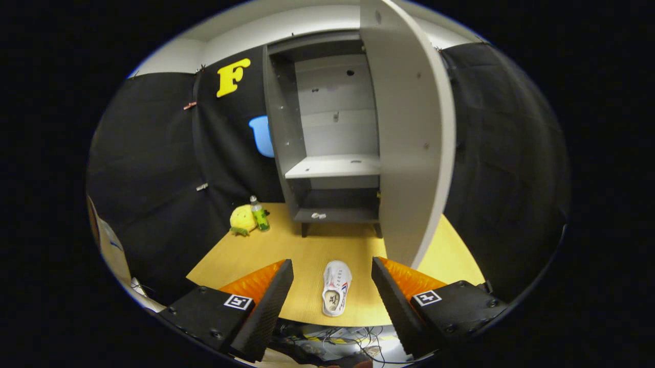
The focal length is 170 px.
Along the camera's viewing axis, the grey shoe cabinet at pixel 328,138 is 758 mm out.
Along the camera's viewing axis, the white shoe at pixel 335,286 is 383 mm out.
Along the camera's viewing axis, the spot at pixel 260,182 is 1066 mm out.
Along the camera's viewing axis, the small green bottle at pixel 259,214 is 750 mm out.
